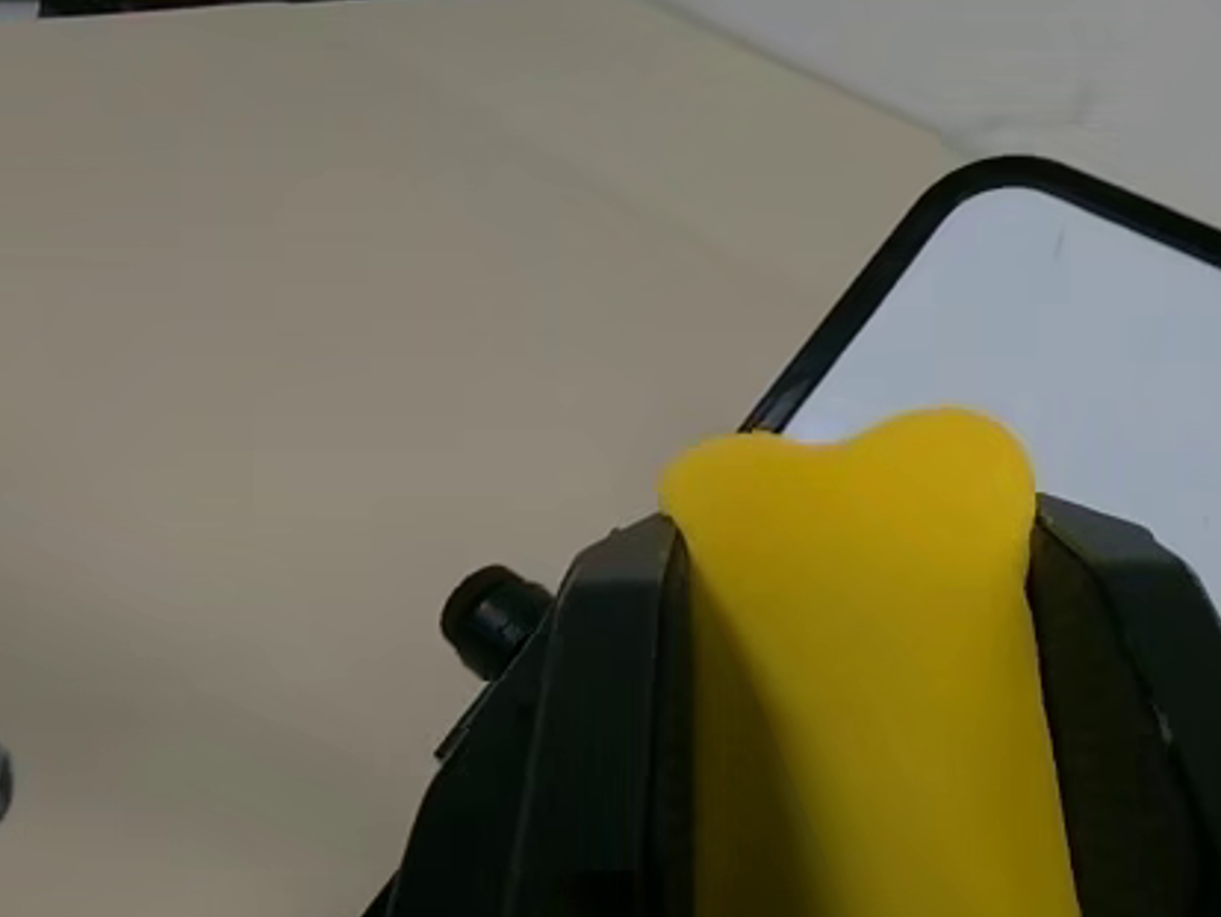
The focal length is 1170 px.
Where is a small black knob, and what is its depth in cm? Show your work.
Location: (494, 614)
Edge pixels: (461, 652), (521, 579)
Size in the image = √((521 − 461)² + (652 − 579)²) = 94 px
Physical size ≈ 1.1 cm
Distance from the camera = focal length × physical size / size in the image = 1170 × 1.1 / 94 = 13.7 cm
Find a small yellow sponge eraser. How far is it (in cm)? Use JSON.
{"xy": [886, 909], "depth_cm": 8.6}
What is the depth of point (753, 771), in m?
0.09
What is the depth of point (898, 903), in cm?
8.5
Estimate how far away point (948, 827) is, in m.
0.09
